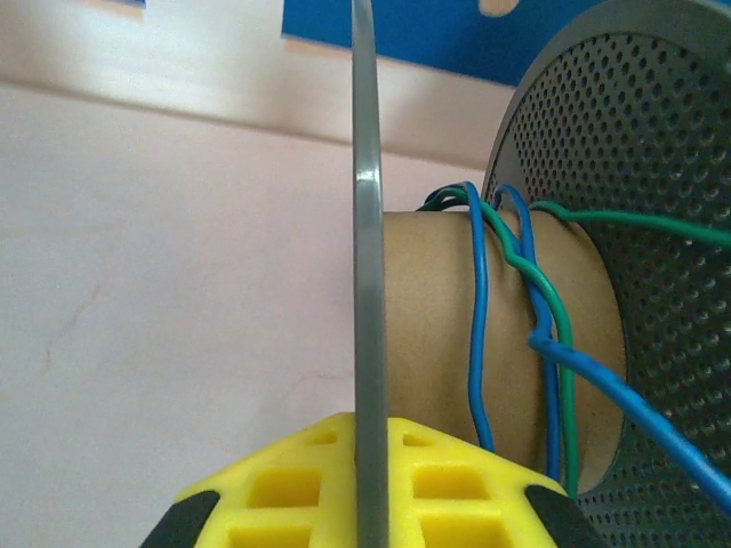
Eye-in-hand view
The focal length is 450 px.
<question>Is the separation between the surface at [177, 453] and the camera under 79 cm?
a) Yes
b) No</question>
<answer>a</answer>
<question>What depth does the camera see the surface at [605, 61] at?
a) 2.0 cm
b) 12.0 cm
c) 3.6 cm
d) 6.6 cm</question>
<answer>b</answer>
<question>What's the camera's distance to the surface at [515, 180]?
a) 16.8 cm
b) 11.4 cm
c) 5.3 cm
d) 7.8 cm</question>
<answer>a</answer>
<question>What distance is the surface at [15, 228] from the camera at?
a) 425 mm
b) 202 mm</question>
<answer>a</answer>
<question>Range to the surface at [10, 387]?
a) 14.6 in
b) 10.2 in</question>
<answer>a</answer>
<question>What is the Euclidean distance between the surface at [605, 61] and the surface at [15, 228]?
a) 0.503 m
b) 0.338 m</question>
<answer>a</answer>
